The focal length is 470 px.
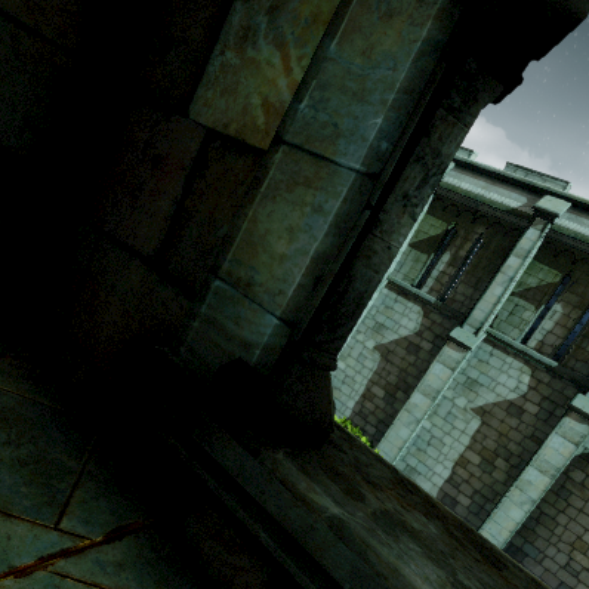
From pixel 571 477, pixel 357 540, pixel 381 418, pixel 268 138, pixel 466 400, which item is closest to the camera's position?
pixel 357 540

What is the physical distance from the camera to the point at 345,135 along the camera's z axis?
45.2 inches

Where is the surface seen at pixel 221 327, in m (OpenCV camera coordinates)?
(-0.20, 0.09, 1.26)

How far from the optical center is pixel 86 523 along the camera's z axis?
1128 millimetres

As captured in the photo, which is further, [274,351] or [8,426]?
[8,426]

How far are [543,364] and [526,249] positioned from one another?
349 centimetres

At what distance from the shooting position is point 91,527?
1.12 metres

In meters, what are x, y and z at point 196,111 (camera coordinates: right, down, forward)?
(-0.30, -0.53, 1.41)

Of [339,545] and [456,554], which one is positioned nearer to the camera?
[339,545]

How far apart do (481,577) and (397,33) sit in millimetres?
1212

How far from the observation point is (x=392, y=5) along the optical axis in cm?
113

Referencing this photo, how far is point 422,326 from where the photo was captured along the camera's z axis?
16.7 m

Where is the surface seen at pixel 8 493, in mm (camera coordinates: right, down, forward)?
(-718, 498, 1082)

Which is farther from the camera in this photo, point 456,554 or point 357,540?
point 456,554

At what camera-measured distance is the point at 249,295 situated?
122 centimetres

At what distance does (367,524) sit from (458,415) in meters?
15.8

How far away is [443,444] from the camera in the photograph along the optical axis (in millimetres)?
15586

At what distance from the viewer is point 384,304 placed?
57.3 ft

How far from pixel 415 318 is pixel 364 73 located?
53.4ft

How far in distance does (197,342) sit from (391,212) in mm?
606

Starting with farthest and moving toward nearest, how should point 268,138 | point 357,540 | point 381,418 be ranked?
point 381,418 → point 268,138 → point 357,540

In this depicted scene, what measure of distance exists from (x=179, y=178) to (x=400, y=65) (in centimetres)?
67

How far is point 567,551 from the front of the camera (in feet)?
44.7
